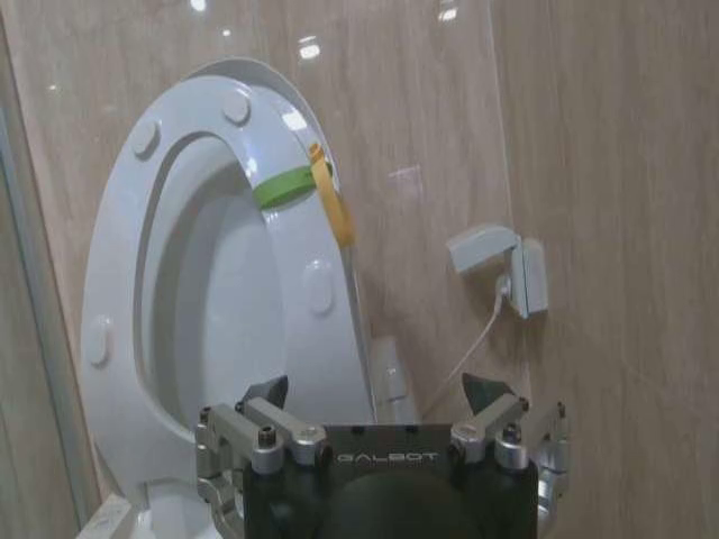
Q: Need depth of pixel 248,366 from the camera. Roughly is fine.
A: About 52 cm
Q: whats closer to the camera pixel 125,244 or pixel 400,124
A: Pixel 125,244
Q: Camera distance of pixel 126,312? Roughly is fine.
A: About 45 cm
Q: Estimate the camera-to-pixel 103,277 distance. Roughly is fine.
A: About 46 cm
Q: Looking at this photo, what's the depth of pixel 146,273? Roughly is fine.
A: About 47 cm
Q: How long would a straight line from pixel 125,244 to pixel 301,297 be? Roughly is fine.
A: About 24 cm
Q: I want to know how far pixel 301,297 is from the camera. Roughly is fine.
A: About 42 cm
